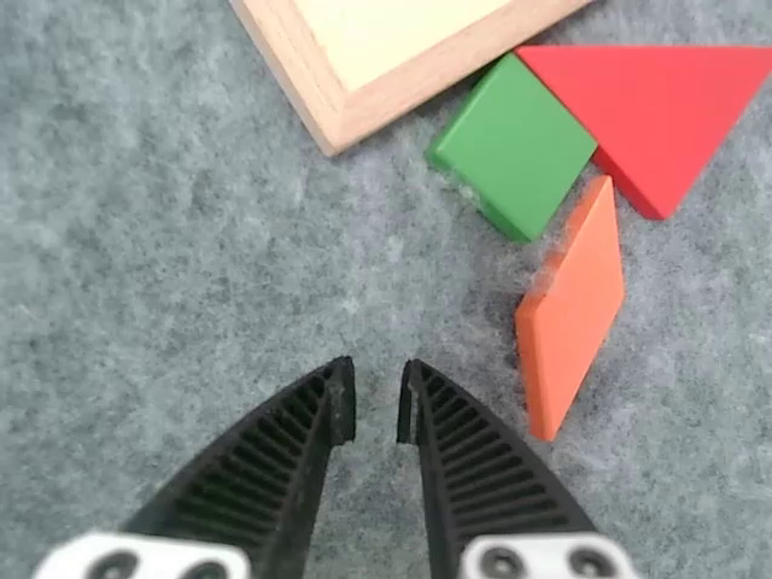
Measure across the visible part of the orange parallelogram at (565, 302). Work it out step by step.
Real span ≈ 2.5 cm
Opposite edges: (531, 285), (610, 326)
Apparent span = √((610 − 531)² + (326 − 285)²) = 89 px
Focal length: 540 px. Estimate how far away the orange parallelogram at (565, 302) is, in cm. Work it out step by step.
Depth = focal length × real span / apparent span = 540 × 2.5 / 89 = 15.2 cm
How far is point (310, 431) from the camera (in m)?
0.097
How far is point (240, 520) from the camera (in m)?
0.079
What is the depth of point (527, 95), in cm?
13.5
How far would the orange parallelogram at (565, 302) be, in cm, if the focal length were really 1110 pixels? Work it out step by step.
Depth = focal length × real span / apparent span = 1110 × 2.5 / 89 = 31.2 cm
